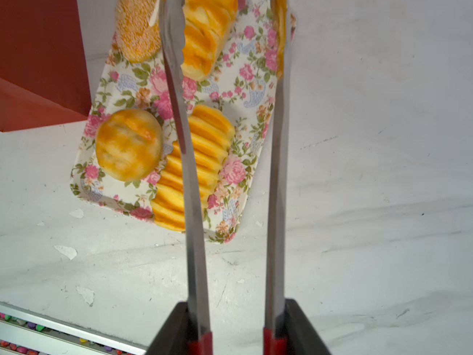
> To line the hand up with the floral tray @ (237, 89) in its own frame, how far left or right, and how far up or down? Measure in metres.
right: 0.001; up: 0.038
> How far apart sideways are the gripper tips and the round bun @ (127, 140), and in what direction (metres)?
left: 0.119
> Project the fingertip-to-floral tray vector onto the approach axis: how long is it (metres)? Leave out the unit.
0.275
